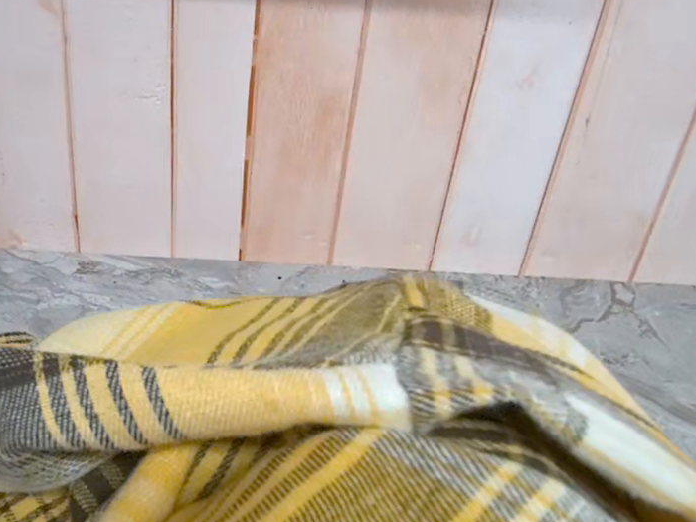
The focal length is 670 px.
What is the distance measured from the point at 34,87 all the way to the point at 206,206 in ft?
0.443

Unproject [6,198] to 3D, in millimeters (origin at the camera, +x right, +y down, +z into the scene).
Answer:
(-243, -43, 446)

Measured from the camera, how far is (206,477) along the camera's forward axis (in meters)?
0.153

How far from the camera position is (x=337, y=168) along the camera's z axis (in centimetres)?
47.8

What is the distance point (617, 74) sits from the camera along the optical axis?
0.484 metres

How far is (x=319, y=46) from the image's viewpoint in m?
0.446

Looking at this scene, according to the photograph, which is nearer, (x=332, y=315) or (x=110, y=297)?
(x=332, y=315)

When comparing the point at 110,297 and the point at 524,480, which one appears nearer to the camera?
the point at 524,480

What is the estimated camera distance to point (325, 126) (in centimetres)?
46.6

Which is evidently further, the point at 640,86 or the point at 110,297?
the point at 640,86

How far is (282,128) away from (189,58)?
7.4cm

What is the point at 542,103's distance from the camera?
483 millimetres

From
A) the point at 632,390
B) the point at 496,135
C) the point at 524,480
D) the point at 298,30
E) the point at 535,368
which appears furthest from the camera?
the point at 496,135

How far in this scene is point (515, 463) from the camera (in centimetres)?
14.1

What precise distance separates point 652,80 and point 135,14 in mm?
322

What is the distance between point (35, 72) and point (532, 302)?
0.348 m

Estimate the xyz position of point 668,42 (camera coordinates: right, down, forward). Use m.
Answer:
(0.182, -0.117, 0.482)

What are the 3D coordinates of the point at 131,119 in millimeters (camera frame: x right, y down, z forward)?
(-146, -87, 442)

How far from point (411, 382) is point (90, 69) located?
35.7cm

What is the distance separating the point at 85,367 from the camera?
0.148 meters

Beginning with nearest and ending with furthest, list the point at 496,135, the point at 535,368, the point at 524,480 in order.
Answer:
the point at 524,480
the point at 535,368
the point at 496,135

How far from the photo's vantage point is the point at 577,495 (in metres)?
0.140

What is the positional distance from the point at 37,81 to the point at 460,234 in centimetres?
30.5
